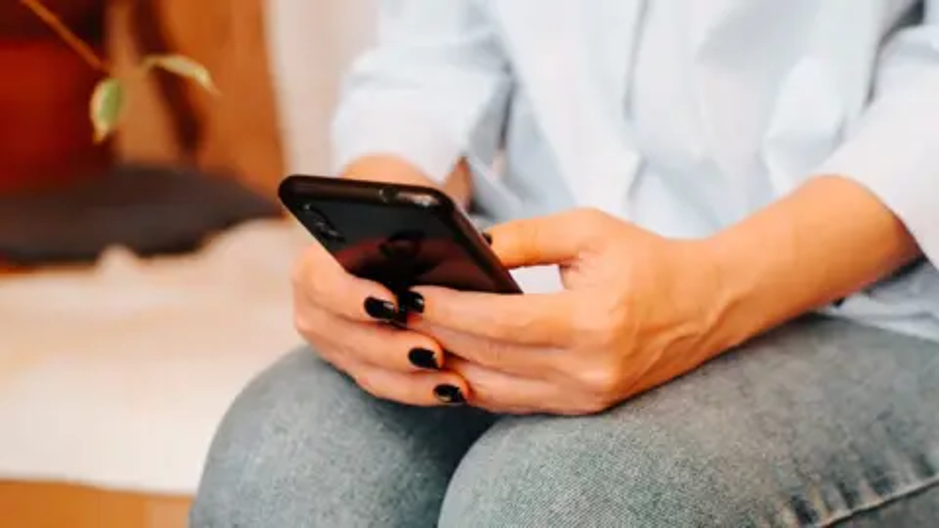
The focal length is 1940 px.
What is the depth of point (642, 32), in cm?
102.5
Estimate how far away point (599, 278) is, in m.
0.866
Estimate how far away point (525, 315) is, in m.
0.858
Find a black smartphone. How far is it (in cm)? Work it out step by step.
Position in the image: (396, 233)
Opposite edges: (280, 190), (521, 292)
Size in the image = √((521 − 280)² + (292 − 190)²) = 262 px
True size ≈ 11.5 cm
Distance from the camera = focal length × true size / size in the image = 1940 × 11.5 / 262 = 85.2 cm
